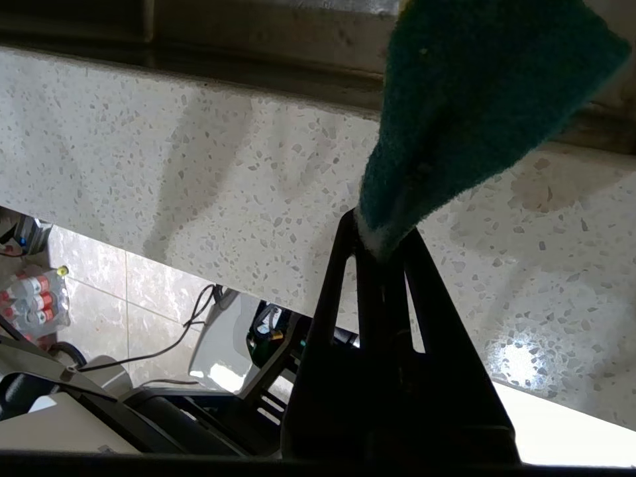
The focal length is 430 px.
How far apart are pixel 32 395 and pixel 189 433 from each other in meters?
0.15

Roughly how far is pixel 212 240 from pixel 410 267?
0.461 ft

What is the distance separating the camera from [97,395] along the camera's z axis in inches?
15.79

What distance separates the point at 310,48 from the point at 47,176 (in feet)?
0.77

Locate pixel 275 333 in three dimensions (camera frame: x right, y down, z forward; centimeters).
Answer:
(-10.1, 22.4, 101.6)

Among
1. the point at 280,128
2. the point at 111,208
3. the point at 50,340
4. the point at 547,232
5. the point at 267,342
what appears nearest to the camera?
the point at 547,232

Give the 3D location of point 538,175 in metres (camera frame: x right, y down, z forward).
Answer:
(0.080, -0.023, 0.151)

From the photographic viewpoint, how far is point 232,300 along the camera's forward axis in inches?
40.70

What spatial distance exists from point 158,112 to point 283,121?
70 millimetres

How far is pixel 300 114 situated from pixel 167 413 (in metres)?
0.40

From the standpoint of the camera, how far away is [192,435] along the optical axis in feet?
1.46

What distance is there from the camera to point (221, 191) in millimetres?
211

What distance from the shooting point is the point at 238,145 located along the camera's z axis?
20.0 centimetres

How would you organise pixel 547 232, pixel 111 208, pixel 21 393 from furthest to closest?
1. pixel 21 393
2. pixel 111 208
3. pixel 547 232

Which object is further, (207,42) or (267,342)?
(267,342)

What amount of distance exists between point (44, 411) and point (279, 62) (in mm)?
355

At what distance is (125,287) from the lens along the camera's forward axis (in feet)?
5.05

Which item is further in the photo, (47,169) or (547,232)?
(47,169)

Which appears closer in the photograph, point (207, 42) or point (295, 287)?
point (295, 287)

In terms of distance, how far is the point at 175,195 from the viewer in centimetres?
22.3

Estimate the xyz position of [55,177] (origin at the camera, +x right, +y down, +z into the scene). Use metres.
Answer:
(-0.156, -0.036, 0.257)

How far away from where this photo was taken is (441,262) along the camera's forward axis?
0.17 meters

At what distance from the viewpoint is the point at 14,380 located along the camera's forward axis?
373mm
